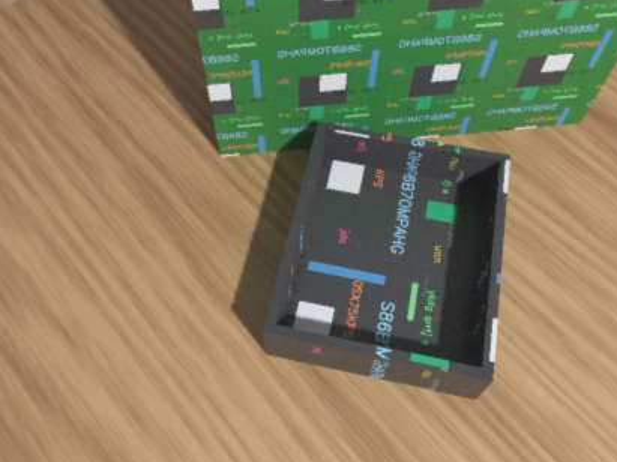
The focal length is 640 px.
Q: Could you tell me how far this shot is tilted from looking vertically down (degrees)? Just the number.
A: 29
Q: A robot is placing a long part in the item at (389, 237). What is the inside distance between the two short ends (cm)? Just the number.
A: 11.2
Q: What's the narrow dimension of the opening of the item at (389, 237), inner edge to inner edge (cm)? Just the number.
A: 9.2
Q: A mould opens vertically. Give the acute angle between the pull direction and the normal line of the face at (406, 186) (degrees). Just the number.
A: 0
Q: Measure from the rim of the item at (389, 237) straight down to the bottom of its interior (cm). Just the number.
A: 2.6
